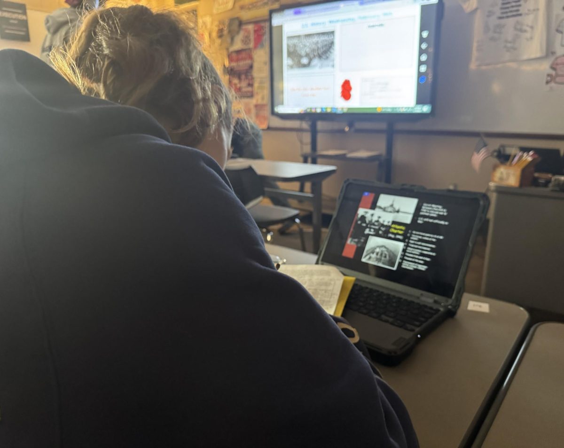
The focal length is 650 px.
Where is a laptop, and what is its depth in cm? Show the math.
Location: (401, 259)
Edges: (379, 360), (418, 188)
Span in the image = √((418 − 379)² + (360 − 188)²) = 176 px
Real span ≈ 34.5 cm
Depth = focal length × real span ÷ span in the image = 650 × 34.5 ÷ 176 = 127.4 cm
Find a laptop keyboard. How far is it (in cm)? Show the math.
Location: (389, 307)
Edges: (348, 296), (428, 318)
Span in the image = √((428 − 348)² + (318 − 296)²) = 83 px
Real span ≈ 15.8 cm
Depth = focal length × real span ÷ span in the image = 650 × 15.8 ÷ 83 = 123.7 cm
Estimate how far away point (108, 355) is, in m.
0.905
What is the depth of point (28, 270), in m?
0.904
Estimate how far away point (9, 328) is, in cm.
92.0
